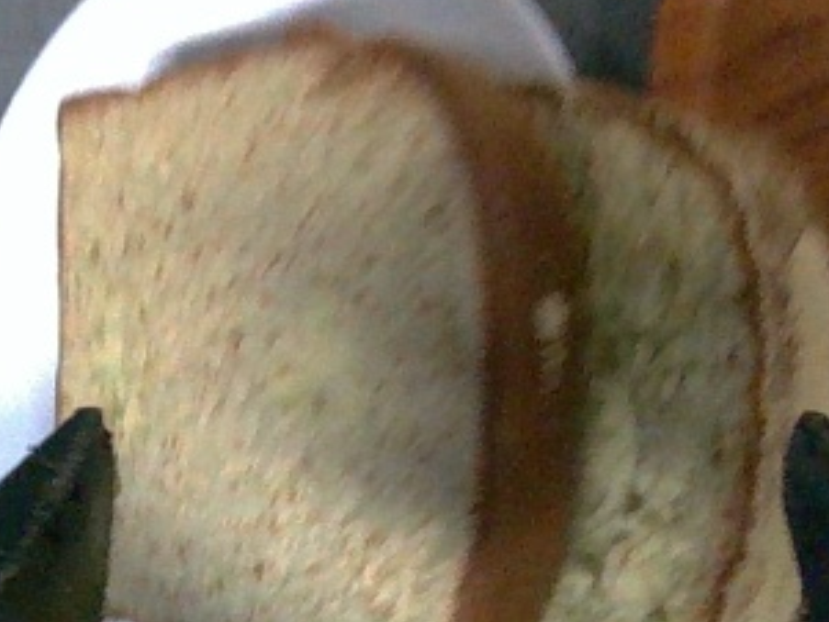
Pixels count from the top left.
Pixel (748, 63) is 0.0 inches above the table.
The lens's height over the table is 8.3 inches.
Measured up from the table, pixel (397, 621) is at 3.0 inches.
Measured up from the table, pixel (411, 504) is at 3.0 inches.
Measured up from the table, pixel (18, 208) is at 1.2 inches.
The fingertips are 4.9 inches off the table.
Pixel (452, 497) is 3.1 inches above the table.
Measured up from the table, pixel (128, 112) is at 2.8 inches.
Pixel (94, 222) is 2.6 inches above the table.
